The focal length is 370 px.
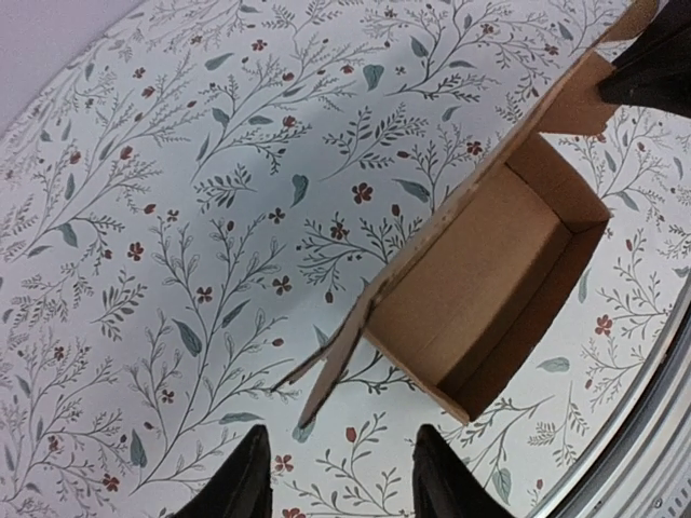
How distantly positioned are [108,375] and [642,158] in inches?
21.36

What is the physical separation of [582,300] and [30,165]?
22.93 inches

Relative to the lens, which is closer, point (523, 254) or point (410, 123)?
point (523, 254)

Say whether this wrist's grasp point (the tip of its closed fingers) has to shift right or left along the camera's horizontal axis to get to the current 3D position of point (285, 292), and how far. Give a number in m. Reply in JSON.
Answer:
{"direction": "left", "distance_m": 0.042}

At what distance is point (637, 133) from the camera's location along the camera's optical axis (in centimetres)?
28.7

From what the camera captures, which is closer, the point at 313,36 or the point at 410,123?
the point at 410,123

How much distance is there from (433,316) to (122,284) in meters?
0.254

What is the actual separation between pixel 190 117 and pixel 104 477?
34.1 centimetres

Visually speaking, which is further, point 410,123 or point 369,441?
point 410,123

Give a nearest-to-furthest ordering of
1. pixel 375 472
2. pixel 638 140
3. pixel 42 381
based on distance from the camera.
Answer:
pixel 375 472, pixel 42 381, pixel 638 140

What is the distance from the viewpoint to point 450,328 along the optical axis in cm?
25.0

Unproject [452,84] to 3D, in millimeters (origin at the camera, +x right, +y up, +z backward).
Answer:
(103, 157, -306)

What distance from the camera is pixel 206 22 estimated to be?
0.349m

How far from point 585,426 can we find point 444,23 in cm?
40.4

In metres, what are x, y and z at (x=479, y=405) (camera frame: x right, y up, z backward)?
(0.088, -0.097, -0.211)

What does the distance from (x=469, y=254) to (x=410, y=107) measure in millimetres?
139

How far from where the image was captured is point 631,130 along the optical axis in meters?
0.288

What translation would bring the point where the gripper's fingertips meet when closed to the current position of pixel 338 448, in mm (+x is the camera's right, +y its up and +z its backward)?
(-3, -86, -145)

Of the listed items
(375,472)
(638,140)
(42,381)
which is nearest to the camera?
(375,472)

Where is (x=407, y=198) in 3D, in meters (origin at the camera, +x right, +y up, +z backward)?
(0.051, 0.043, -0.281)

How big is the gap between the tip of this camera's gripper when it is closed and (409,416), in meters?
0.168

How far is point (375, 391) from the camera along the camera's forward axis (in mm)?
247

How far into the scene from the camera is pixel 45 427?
24.6 cm

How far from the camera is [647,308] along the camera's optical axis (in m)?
0.245

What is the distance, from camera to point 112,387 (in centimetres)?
25.5

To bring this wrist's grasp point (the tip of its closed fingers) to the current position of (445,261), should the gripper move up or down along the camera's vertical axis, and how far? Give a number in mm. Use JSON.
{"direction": "up", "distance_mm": 47}

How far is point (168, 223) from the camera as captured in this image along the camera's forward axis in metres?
0.287
